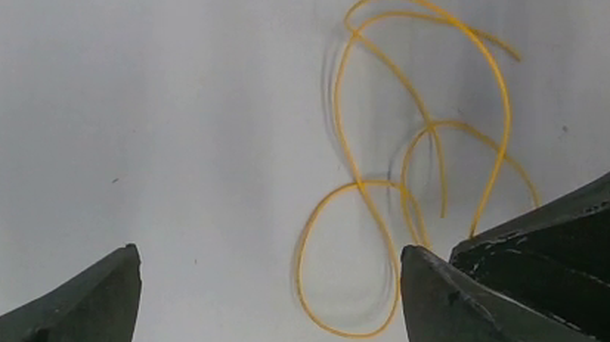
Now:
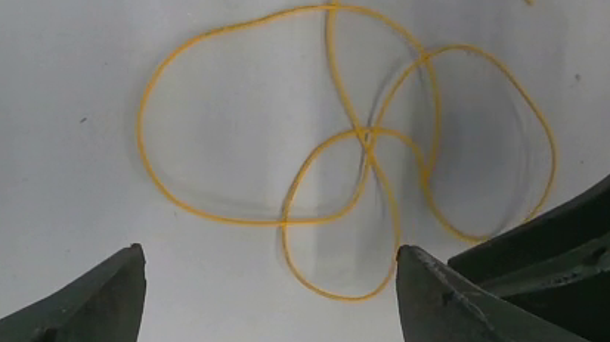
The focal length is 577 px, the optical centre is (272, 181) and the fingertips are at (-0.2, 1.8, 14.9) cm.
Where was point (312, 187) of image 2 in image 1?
[321, 234]
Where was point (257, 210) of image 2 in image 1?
[271, 255]
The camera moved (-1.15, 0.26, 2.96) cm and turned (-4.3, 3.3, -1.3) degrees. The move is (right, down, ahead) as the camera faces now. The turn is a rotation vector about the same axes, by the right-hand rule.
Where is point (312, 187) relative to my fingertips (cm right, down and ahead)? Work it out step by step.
Same point in image 1: (321, 234)
Lens distortion: small
Corrected for the turn = (321, 234) rotated by (4.3, -3.3, 1.3) degrees = (287, 191)
Disparity in x = 287 − 312 = -25 px
Pixels from centre = 287 − 272 = 15 px
Depth = (focal length × move right − pixels from centre × move ahead) ÷ disparity = (577 × (-1.15) − 15 × 2.96) ÷ (-25) = (-663.55 − 44.4) ÷ (-25) = -707.95 ÷ (-25) = 28.3 cm
Right of the camera = (x − centre x) × depth ÷ focal length = (312 − 272) × 28.3 ÷ 577 = 2.0 cm
Down from the camera = (y − centre y) × depth ÷ focal length = (187 − 181) × 28.3 ÷ 577 = 0.3 cm
From the fingertips = (right, down, depth) − fingertips = (2.0, 0.3, 28.3) − (-0.2, 1.8, 14.9) = (2.2, -1.5, 13.4) cm
Between the fingers? no
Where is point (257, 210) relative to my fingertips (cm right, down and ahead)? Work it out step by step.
Same point in image 1: (271, 255)
Lens distortion: small
Corrected for the turn = (271, 255) rotated by (4.3, -3.3, 1.3) degrees = (237, 211)
Disparity in x = 237 − 257 = -20 px
Pixels from centre = 237 − 272 = -35 px
Depth = (focal length × move right − pixels from centre × move ahead) ÷ disparity = (577 × (-1.15) − (-35) × 2.96) ÷ (-20) = (-663.55 − (-103.6)) ÷ (-20) = -559.95 ÷ (-20) = 28.0 cm
Right of the camera = (x − centre x) × depth ÷ focal length = (257 − 272) × 28.0 ÷ 577 = -0.7 cm
Down from the camera = (y − centre y) × depth ÷ focal length = (210 − 181) × 28.0 ÷ 577 = 1.4 cm
From the fingertips = (right, down, depth) − fingertips = (-0.7, 1.4, 28.0) − (-0.2, 1.8, 14.9) = (-0.5, -0.4, 13.1) cm
Between the fingers? no
